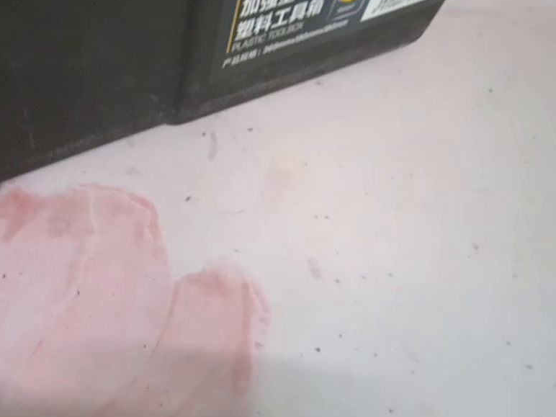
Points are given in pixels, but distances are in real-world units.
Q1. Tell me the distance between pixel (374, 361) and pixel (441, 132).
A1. Around 10.4 centimeters.

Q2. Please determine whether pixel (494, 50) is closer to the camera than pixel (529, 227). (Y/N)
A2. N.

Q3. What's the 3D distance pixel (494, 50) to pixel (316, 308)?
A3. Around 16.4 centimeters.

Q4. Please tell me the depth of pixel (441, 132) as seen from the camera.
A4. Around 22.5 centimeters.

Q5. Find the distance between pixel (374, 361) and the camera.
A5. Around 16.1 centimeters.

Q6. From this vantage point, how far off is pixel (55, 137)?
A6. Around 14.8 centimeters.

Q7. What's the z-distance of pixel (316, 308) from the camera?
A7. Around 16.5 centimeters.

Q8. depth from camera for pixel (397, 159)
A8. Around 21.0 centimeters.

